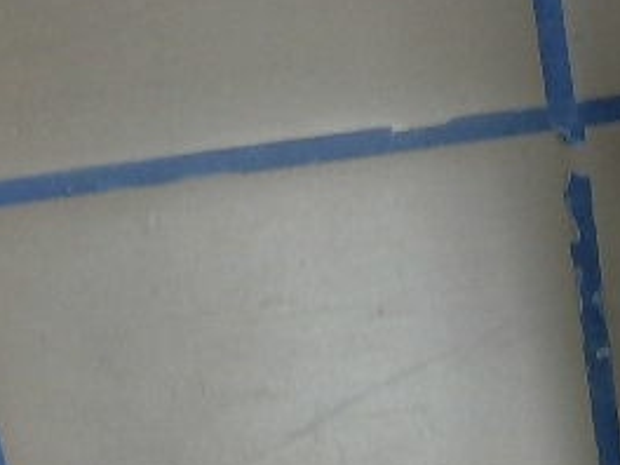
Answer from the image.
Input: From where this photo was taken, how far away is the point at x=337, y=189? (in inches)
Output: 16.0 inches
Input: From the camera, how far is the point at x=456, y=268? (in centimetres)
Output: 40.2 centimetres
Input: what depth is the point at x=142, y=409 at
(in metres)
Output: 0.437 metres
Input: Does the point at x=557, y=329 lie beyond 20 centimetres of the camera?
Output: yes
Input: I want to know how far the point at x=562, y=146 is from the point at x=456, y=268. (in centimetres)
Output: 6.0 centimetres
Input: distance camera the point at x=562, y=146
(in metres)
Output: 0.386 metres
